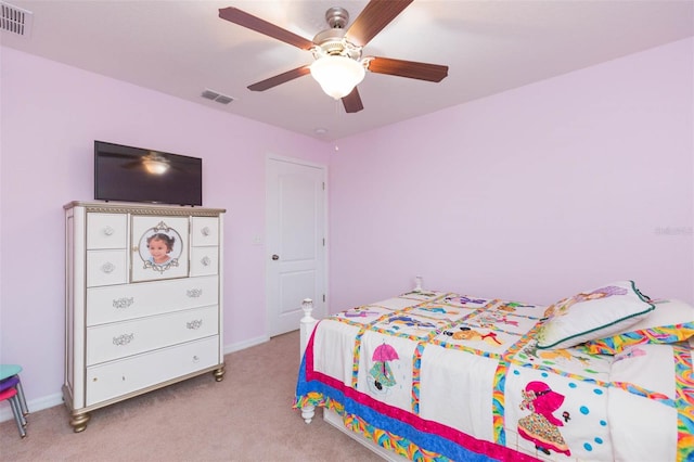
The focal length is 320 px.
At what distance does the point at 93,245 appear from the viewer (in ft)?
6.95

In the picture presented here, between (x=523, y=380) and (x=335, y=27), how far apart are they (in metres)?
1.99

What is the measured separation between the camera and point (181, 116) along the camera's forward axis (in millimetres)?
3035

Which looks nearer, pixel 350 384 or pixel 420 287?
pixel 350 384

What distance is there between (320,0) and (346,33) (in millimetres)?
395

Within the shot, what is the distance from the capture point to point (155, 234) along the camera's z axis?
7.84 ft

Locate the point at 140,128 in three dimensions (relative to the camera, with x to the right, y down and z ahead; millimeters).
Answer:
(-1783, -884, 2779)

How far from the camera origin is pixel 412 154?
353cm

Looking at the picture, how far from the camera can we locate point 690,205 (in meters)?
2.15

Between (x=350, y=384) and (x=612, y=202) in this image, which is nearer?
(x=350, y=384)

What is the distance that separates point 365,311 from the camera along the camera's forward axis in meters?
2.29

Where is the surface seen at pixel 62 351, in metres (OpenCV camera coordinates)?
(-2.14, 0.91, 2.42)

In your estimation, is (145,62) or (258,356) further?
(258,356)

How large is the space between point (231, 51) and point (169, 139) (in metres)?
1.19

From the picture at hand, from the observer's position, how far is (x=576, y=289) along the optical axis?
2541 millimetres

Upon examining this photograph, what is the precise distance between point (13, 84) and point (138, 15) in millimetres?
1154

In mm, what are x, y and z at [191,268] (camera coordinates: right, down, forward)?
(-1246, 299, 2578)

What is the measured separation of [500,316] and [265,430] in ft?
5.60

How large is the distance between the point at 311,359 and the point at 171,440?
958mm

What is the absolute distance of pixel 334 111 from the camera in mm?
3301

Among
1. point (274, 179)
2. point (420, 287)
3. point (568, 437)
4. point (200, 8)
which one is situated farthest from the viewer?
point (274, 179)

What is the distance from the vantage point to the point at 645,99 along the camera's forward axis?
2.28 meters

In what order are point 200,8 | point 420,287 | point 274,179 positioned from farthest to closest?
point 274,179 → point 420,287 → point 200,8
